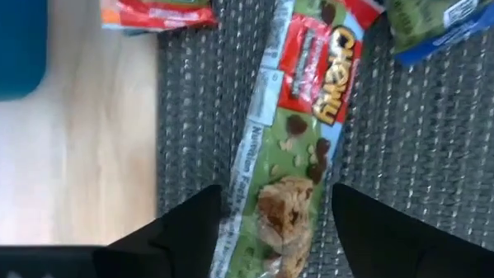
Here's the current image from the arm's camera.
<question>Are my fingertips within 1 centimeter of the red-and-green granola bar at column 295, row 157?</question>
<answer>no</answer>
